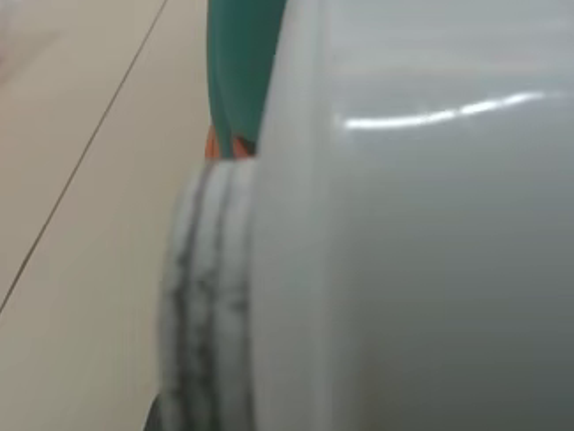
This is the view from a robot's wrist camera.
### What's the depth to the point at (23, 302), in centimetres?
The depth of the point at (23, 302) is 33.5 centimetres.

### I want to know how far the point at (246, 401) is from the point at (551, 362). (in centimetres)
Going straight from the point at (246, 401) to the point at (551, 362) covers 2.3 centimetres.

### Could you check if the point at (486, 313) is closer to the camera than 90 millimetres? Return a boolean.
true

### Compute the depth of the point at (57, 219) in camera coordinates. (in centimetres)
Relative to the camera, the point at (57, 219) sits at a depth of 37.4 centimetres.

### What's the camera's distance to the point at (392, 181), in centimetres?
Looking through the camera, the point at (392, 181) is about 4.9 centimetres away.

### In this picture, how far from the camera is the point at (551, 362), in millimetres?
From the lens, the point at (551, 362) is about 45 millimetres away.

